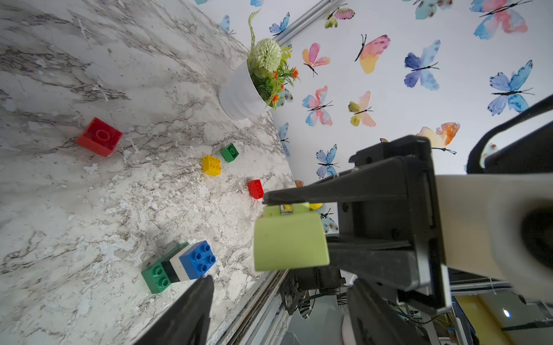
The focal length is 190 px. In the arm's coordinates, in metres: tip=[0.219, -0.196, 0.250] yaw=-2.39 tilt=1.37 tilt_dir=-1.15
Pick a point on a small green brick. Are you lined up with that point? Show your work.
Small green brick: pixel (229, 152)
Going straight down, the gripper lands at: (79, 322)
Gap right in the picture ≈ 0.105 m
Gap up in the picture ≈ 0.307 m
Picture right, in the arm's axes = (cos(yaw), sin(yaw)) = (cos(-2.39), sin(-2.39)) = (-0.731, -0.683)
Picture up, in the arm's axes = (-sin(yaw), cos(yaw)) = (0.683, -0.731)
Move = gap right · picture right + gap up · picture up = 0.105 · (-0.731, -0.683) + 0.307 · (0.683, -0.731) = (0.133, -0.296) m
Target = tip + move = (0.219, -0.196) + (0.133, -0.296) = (0.352, -0.492) m
Length of the move = √(0.133² + (-0.296)²) = 0.325 m
Lined up (within 0.02 m)? 0.325 ≥ 0.02, so no
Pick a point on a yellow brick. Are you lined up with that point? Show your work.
Yellow brick: pixel (210, 162)
Going straight down, the gripper lands at: (79, 322)
Gap right in the picture ≈ 0.069 m
Gap up in the picture ≈ 0.251 m
Picture right, in the arm's axes = (cos(yaw), sin(yaw)) = (cos(-2.39), sin(-2.39)) = (-0.731, -0.683)
Picture up, in the arm's axes = (-sin(yaw), cos(yaw)) = (0.683, -0.731)
Move = gap right · picture right + gap up · picture up = 0.069 · (-0.731, -0.683) + 0.251 · (0.683, -0.731) = (0.121, -0.231) m
Target = tip + move = (0.219, -0.196) + (0.121, -0.231) = (0.340, -0.427) m
Length of the move = √(0.121² + (-0.231)²) = 0.261 m
Lined up (within 0.02 m)? 0.261 ≥ 0.02, so no
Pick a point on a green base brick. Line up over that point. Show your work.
Green base brick: pixel (154, 274)
Going straight down, the gripper lands at: (79, 322)
Gap right in the picture ≈ 0.046 m
Gap up in the picture ≈ 0.049 m
Picture right, in the arm's axes = (cos(yaw), sin(yaw)) = (cos(-2.39), sin(-2.39)) = (-0.731, -0.683)
Picture up, in the arm's axes = (-sin(yaw), cos(yaw)) = (0.683, -0.731)
Move = gap right · picture right + gap up · picture up = 0.046 · (-0.731, -0.683) + 0.049 · (0.683, -0.731) = (0.000, -0.067) m
Target = tip + move = (0.219, -0.196) + (0.000, -0.067) = (0.219, -0.263) m
Length of the move = √(0.000² + (-0.067)²) = 0.067 m
Lined up before the move (within 0.02 m)? 0.067 ≥ 0.02, so no
